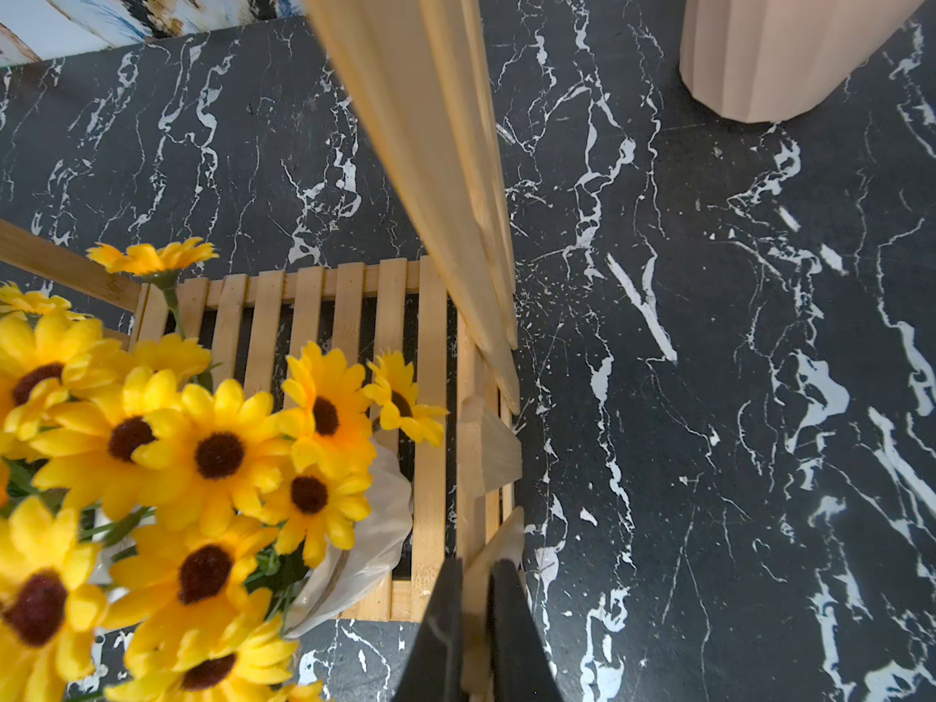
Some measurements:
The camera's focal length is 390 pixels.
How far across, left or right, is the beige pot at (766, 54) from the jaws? The horizontal offset in the image from the tool tip to the beige pot is 16.2 cm to the right.
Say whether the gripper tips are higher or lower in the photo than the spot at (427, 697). The gripper tips are higher in the photo.
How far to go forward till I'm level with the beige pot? The beige pot lies ahead of the gripper tips, along the gripper axis, by 21.4 cm.
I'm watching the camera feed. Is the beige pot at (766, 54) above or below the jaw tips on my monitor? In the frame, the beige pot at (766, 54) is above the jaw tips.
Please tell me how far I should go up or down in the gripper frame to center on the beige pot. The tool-frame vertical offset from the gripper line to the beige pot comes out to 13.2 cm up.
